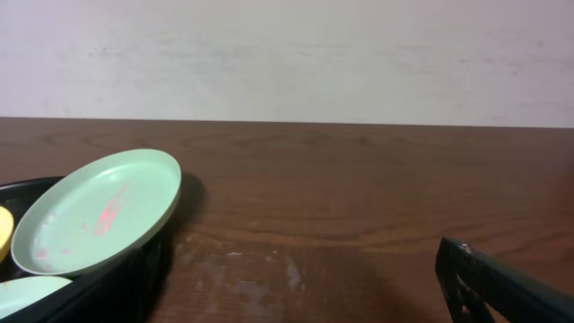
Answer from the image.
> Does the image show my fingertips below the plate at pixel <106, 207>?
yes
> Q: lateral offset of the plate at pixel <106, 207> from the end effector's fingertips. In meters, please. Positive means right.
-0.224
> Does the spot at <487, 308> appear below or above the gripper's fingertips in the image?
below
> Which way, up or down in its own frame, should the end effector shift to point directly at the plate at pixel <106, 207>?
down
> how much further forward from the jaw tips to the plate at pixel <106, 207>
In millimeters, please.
231
